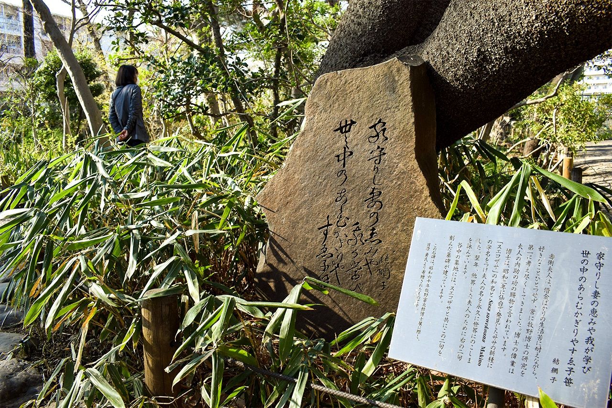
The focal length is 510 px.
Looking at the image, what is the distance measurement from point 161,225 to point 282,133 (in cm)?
371

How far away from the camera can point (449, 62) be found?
2.15 metres

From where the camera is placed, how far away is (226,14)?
19.6 ft

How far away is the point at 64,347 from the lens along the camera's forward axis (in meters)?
2.54

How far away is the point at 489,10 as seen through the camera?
2.01 metres

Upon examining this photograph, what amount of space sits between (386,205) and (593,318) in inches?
39.0

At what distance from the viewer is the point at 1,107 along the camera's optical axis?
13336 millimetres

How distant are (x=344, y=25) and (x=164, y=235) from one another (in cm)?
137

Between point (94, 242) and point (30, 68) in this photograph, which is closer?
point (94, 242)

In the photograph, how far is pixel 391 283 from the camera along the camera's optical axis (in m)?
2.19

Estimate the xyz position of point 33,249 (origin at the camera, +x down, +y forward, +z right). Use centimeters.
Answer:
(21, 234, -125)

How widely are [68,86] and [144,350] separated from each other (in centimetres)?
1094

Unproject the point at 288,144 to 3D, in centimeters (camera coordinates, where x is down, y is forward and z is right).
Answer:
(-39, 331, -12)

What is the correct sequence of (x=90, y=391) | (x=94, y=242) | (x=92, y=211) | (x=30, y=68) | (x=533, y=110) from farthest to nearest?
(x=30, y=68), (x=533, y=110), (x=92, y=211), (x=94, y=242), (x=90, y=391)

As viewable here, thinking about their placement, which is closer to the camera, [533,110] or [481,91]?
[481,91]

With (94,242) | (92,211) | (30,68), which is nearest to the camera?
(94,242)

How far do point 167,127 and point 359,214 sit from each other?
16.2ft

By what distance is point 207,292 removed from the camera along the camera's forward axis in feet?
8.02

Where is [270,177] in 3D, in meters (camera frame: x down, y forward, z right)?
(-0.15, 2.85, -0.20)

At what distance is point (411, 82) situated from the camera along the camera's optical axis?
2.13 metres

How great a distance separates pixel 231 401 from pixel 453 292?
3.17 ft

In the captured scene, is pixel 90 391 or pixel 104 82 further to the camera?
pixel 104 82

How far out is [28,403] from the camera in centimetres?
204
